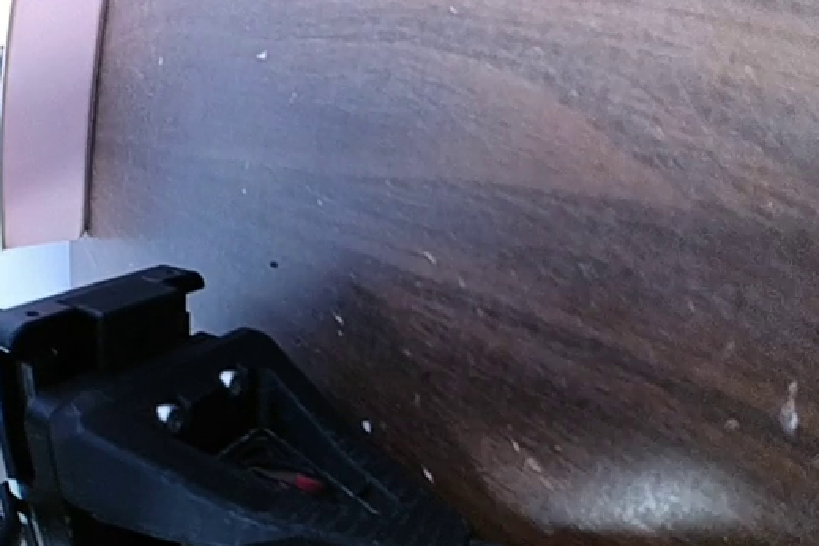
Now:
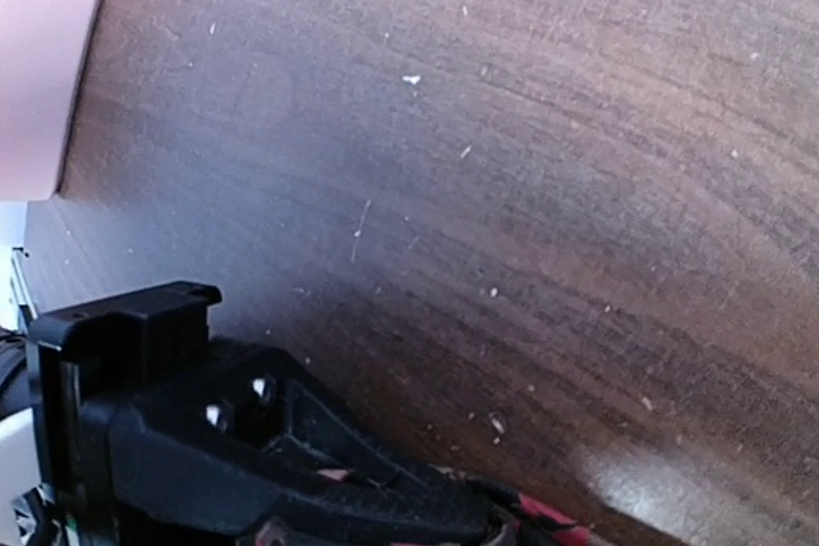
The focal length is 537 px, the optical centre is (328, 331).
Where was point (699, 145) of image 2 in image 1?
[431, 19]
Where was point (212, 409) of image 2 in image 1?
moved
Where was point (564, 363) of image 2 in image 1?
[371, 246]
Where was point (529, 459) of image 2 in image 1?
[364, 345]
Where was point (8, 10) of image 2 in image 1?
[19, 75]
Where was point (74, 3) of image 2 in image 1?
[76, 62]
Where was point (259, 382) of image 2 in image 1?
moved
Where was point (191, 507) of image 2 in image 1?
moved
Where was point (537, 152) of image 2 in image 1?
[333, 79]
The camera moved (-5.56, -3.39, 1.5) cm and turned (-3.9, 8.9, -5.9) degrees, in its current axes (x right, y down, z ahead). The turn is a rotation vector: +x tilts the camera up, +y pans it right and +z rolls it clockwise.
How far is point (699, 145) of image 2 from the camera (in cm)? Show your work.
In image 1: (431, 19)
Lens distortion: too large to triangulate
Depth by eye ~ 7.8 cm
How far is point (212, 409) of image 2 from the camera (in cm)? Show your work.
In image 1: it moved, so can't triangulate
Depth by eye ~ 12.1 cm
